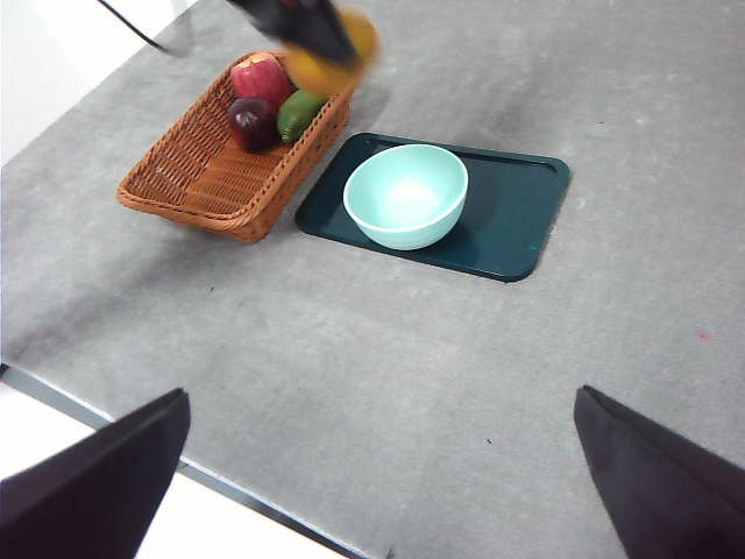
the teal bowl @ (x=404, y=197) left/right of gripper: right
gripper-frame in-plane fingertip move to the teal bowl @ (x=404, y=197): right 24 millimetres, down 49 millimetres
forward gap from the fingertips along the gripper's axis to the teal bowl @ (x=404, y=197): 443 millimetres
